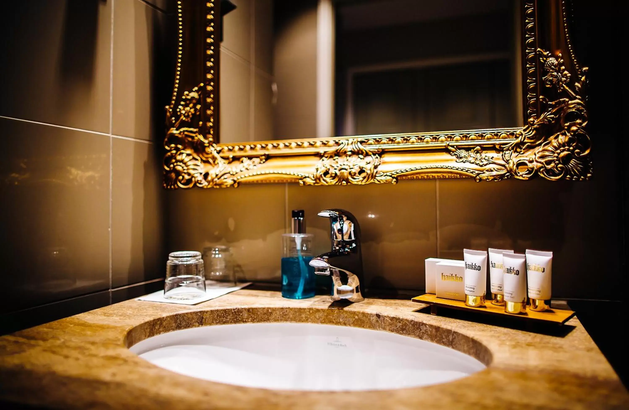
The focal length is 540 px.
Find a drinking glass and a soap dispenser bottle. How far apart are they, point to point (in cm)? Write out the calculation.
Drinking glass: pixel (184, 276), depth ≈ 102.2 cm
Soap dispenser bottle: pixel (297, 260), depth ≈ 100.1 cm
Offset in the image plane ≈ 21.8 cm
Depth offset = 102.2 - 100.1 = 2.1 cm
Straight-line distance = sqrt(offset in the image plane^2 + depth offset^2) = sqrt(21.8^2 + 2.1^2) = 21.9 cm
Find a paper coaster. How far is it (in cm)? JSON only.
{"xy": [195, 300], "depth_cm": 98.6}
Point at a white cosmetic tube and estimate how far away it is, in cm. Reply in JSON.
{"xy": [514, 282], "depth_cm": 82.0}
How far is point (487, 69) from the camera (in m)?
0.97
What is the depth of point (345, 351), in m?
0.89
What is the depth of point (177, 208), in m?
1.18
